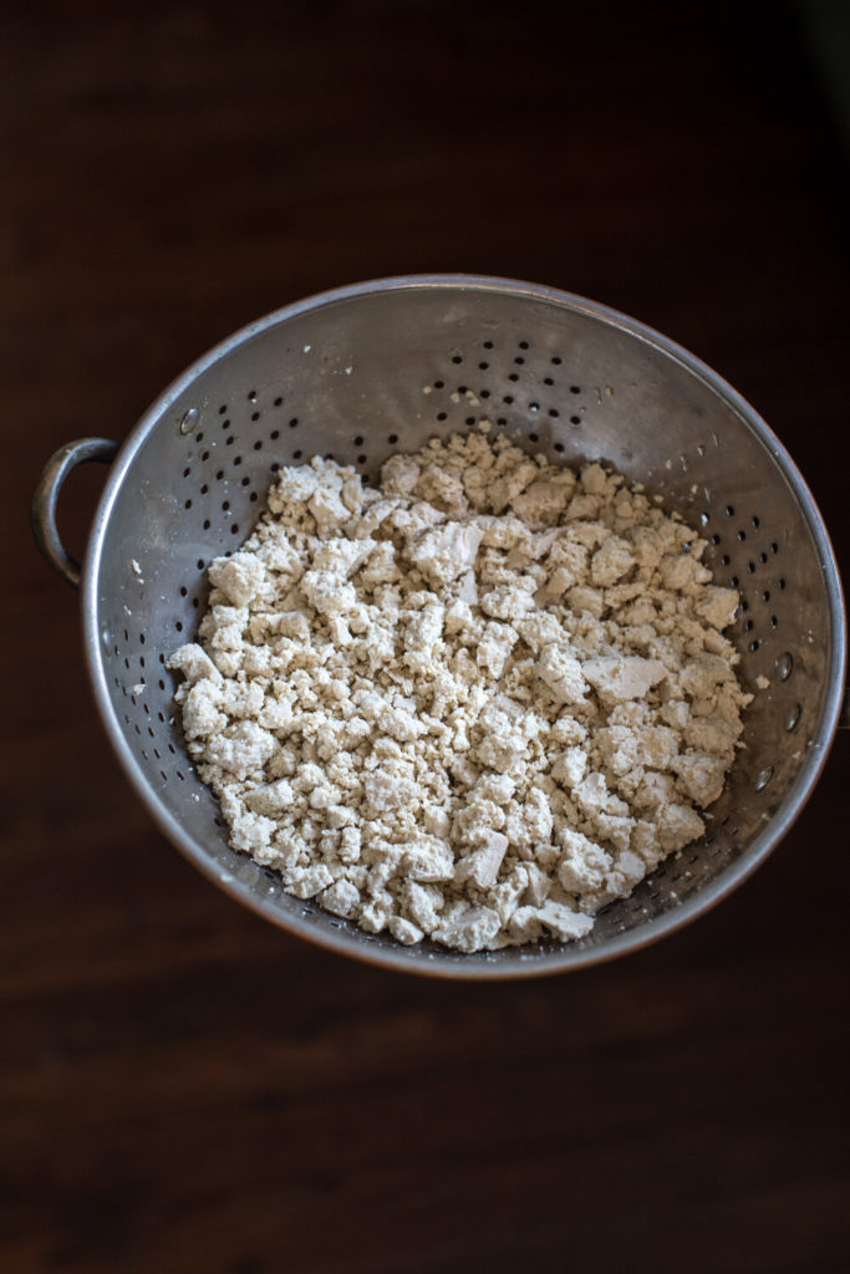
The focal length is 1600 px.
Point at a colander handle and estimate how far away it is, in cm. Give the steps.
Position in the image: (51, 498)
Opposite edges: (47, 561), (79, 438)
Size in pixels = sqrt((79 - 47)^2 + (561 - 438)^2) = 127 px
Actual size ≈ 4.1 cm
Distance = focal length * actual size / size in pixels = 1600 * 4.1 / 127 = 51.7 cm
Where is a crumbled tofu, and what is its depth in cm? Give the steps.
Position in the image: (464, 692)
Opposite edges: (178, 687), (759, 687)
Size in pixels = 759 - 178 = 581 px
Actual size ≈ 19.6 cm
Distance = focal length * actual size / size in pixels = 1600 * 19.6 / 581 = 54.0 cm
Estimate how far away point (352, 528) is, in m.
0.572
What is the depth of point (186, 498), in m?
0.552
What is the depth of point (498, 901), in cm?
50.9
